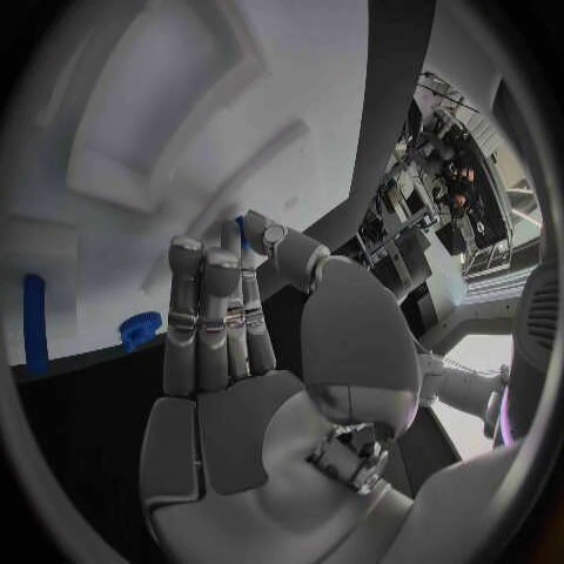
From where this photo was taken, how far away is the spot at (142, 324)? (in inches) About 5.9 in.
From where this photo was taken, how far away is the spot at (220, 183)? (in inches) About 3.4 in.
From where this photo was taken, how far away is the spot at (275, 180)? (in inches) About 4.1 in.
